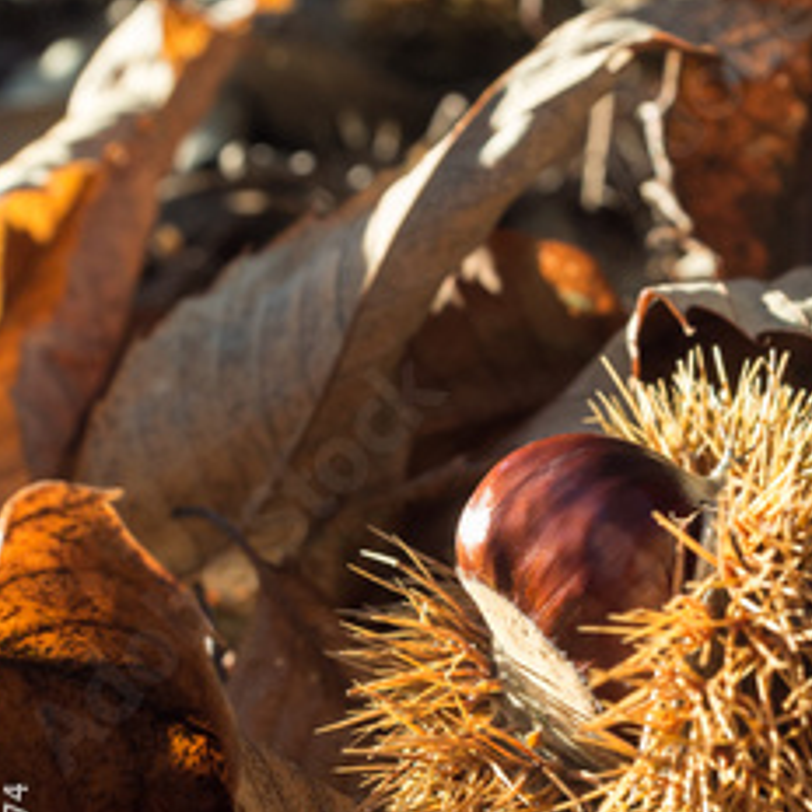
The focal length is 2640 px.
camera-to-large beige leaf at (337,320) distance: 33 cm
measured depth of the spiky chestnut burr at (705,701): 27 cm
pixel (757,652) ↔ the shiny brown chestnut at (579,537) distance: 2 cm
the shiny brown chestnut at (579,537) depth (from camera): 27 cm
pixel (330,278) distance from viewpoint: 33 cm
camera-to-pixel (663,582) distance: 28 cm
